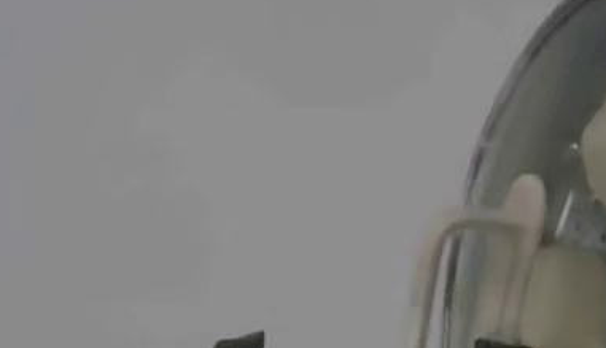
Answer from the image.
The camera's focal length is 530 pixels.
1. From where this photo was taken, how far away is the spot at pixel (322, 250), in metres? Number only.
0.570
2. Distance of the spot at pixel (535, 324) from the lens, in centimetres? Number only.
29.7
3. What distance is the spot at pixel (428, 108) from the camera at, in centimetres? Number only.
54.5
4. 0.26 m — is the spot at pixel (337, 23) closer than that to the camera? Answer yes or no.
No.
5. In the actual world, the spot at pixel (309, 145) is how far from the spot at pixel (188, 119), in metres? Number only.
0.126
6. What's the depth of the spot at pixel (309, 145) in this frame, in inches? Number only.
21.4
